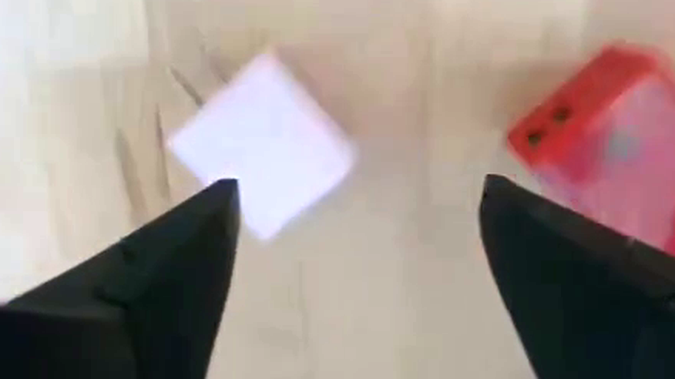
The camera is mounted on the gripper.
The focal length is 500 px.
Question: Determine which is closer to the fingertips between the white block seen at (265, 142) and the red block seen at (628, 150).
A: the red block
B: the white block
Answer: B

